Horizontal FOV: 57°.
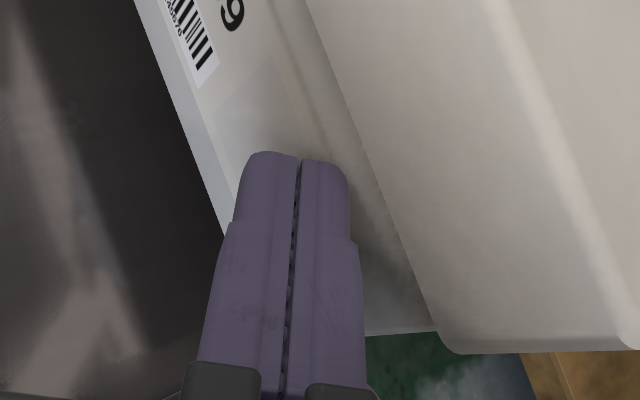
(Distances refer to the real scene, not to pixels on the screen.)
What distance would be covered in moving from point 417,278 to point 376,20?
45 millimetres

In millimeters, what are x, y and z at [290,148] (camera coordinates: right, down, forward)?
(-7, -12, 136)

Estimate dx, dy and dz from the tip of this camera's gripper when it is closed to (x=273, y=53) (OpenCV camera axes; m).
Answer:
(-0.004, -0.029, 0.001)

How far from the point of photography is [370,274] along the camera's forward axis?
0.126 metres

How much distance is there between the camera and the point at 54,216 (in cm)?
21.7

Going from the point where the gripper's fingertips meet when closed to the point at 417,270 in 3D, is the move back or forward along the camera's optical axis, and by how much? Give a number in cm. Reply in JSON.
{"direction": "back", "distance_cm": 2.4}

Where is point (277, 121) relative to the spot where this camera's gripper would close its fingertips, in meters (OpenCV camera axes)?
(-0.004, -0.015, 0.007)

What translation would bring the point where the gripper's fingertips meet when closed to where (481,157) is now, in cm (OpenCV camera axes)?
(3.0, -0.3, -4.3)

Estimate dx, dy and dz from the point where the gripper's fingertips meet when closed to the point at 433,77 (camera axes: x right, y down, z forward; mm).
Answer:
(23, -15, -40)

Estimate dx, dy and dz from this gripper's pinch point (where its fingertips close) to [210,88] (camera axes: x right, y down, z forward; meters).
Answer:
(-0.024, -0.027, 0.029)

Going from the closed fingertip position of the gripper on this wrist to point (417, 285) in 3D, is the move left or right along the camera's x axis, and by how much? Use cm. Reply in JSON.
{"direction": "right", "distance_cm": 2.5}

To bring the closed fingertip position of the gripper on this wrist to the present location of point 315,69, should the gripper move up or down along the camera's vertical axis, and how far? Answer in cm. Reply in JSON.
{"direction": "up", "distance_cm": 2.3}

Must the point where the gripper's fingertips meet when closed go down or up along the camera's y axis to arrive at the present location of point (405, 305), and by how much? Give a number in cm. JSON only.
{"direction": "down", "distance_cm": 2.5}

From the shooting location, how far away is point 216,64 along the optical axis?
6.00 inches

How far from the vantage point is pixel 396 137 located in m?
0.100

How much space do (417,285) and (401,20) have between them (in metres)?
0.051

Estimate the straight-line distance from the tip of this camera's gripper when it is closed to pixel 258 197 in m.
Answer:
0.020

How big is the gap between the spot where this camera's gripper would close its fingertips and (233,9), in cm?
4.5

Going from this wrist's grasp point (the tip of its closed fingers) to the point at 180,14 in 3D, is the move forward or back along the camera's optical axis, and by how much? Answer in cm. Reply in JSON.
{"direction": "forward", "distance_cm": 3.0}

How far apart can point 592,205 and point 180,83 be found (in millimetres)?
127
